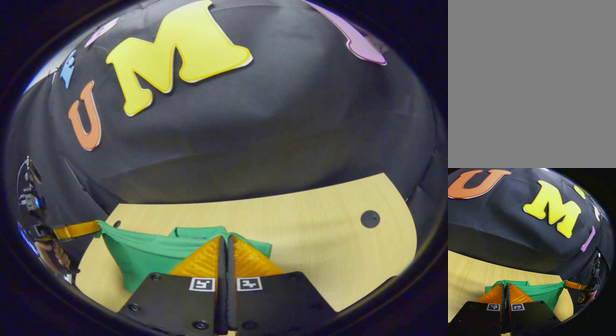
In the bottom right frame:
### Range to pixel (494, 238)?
The estimated depth of pixel (494, 238) from the camera is 28.8 cm.

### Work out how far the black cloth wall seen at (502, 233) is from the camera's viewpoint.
In this image, the depth of the black cloth wall seen at (502, 233) is roughly 29.1 cm.

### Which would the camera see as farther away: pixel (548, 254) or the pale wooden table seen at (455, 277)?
When pixel (548, 254) and the pale wooden table seen at (455, 277) are compared by camera distance, the farther is pixel (548, 254).

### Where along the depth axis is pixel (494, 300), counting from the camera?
Looking through the camera, pixel (494, 300) is about 6.7 cm away.

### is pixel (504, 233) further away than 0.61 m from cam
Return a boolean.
False

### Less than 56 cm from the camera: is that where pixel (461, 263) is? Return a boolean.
True

